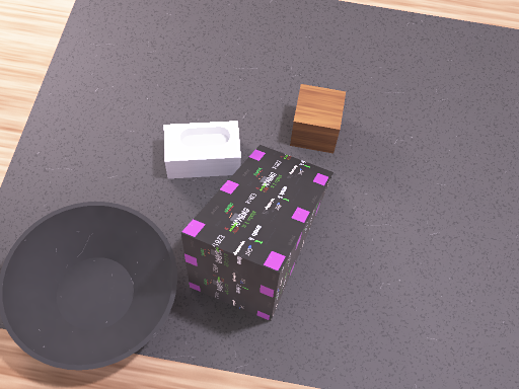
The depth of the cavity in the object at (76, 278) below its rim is 31 mm.
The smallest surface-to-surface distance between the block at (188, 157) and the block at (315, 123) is 51 mm.
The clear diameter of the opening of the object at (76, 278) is 138 mm.
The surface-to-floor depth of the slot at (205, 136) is 12 mm.
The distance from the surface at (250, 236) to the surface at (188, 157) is 137 mm.
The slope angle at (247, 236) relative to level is 36 degrees.
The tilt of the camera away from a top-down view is 27 degrees.
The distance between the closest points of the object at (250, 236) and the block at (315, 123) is 11 mm.
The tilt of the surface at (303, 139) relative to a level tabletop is 90 degrees.
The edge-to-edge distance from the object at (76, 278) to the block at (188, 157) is 56 mm.
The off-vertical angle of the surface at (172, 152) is 90 degrees.
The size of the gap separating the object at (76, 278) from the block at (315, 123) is 159 mm.
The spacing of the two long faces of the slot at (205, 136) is 20 mm.
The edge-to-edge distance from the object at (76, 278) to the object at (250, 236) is 8 mm.
